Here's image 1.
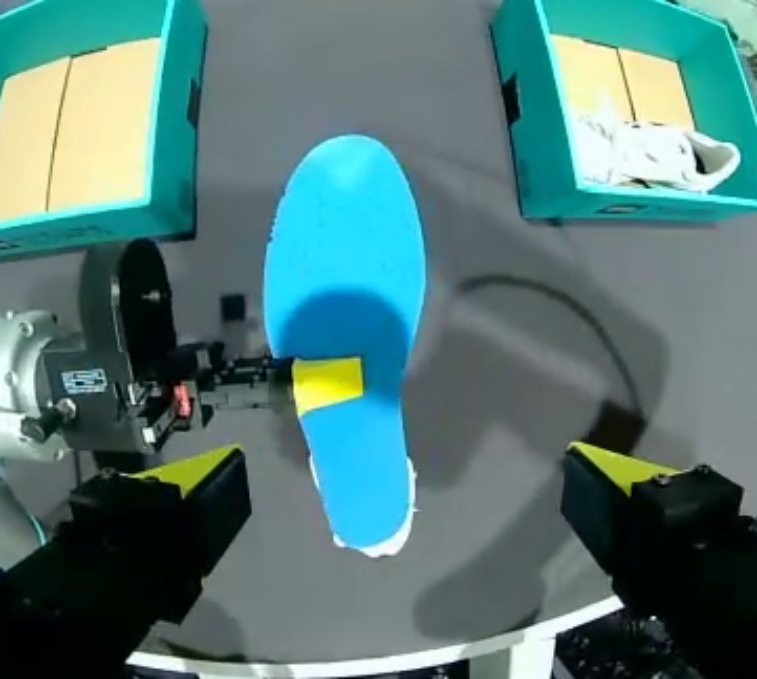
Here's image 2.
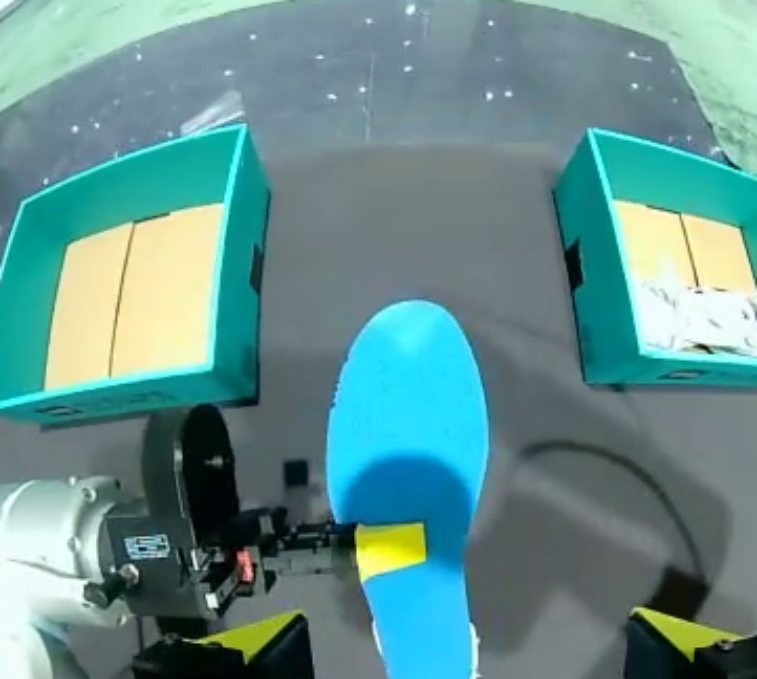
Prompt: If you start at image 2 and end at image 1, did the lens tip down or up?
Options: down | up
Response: down

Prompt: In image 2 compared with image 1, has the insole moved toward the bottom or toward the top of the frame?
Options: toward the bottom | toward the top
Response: toward the bottom

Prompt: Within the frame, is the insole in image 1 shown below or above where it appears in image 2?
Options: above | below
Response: above

